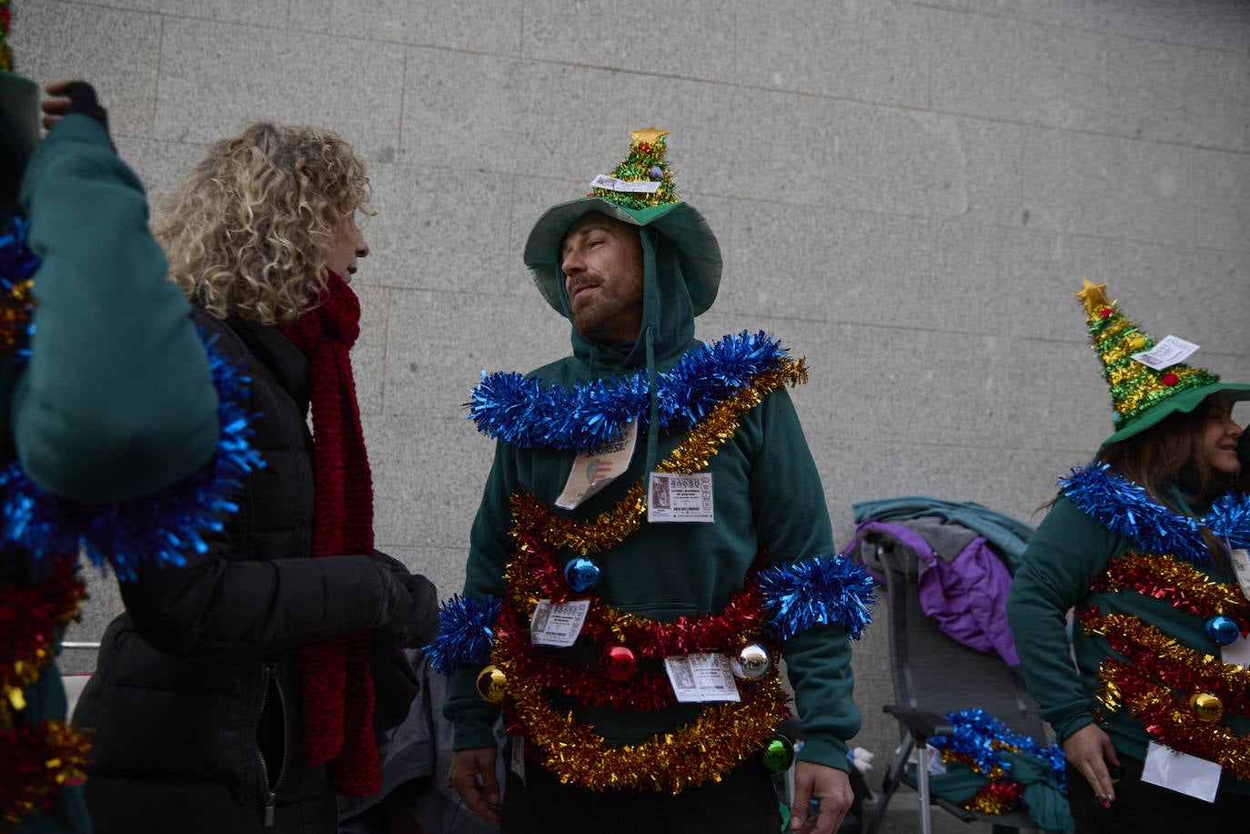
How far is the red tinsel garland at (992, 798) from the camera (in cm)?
328.3
